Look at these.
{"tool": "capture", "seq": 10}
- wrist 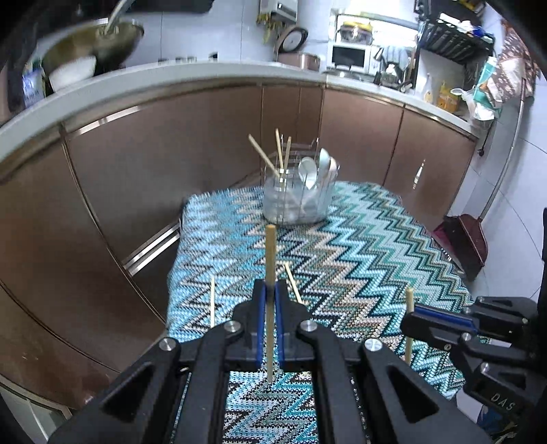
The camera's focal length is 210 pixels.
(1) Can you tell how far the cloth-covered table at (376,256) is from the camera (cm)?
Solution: 38.3 centimetres
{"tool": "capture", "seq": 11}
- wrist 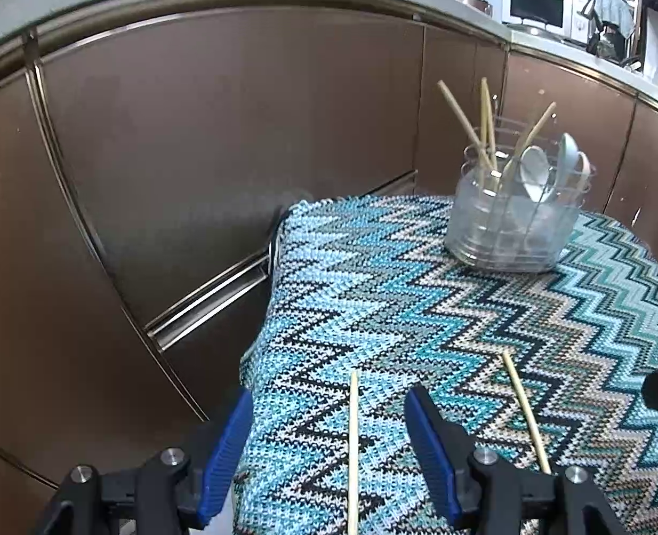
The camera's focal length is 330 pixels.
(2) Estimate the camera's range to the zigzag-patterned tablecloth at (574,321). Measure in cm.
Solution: 25.8 centimetres
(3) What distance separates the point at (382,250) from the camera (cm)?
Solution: 34.9 centimetres
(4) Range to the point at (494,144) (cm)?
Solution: 27.9 centimetres
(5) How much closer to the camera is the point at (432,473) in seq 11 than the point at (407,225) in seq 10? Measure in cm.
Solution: 38.5 centimetres
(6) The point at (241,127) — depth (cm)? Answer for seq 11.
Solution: 31.6 centimetres
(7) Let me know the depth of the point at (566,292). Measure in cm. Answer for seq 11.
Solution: 29.0 centimetres
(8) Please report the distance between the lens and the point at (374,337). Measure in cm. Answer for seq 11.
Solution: 26.0 centimetres
